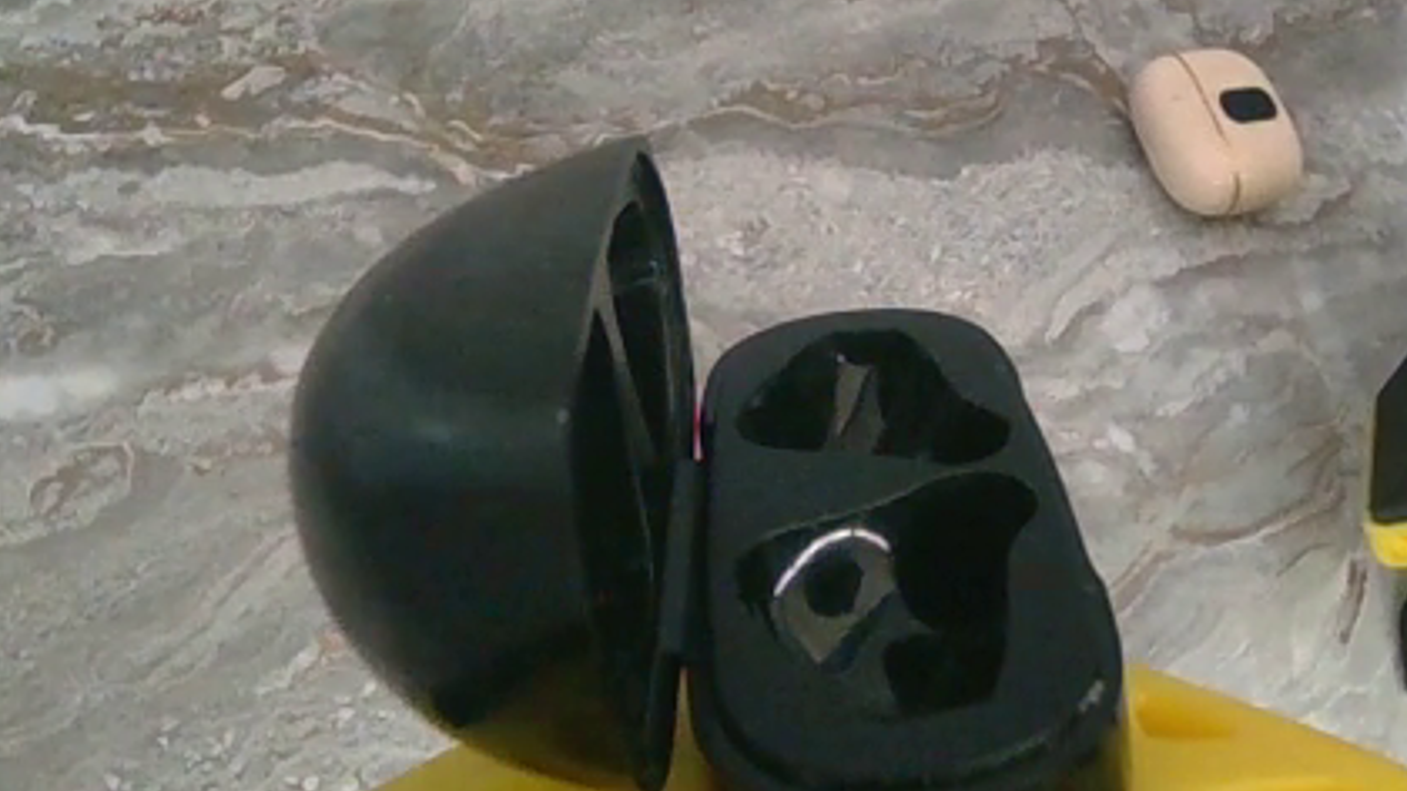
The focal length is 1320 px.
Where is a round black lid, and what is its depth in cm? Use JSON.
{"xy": [497, 390], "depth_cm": 5.9}
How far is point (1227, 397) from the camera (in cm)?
36.3
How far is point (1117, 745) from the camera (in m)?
0.06
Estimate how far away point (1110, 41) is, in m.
0.42
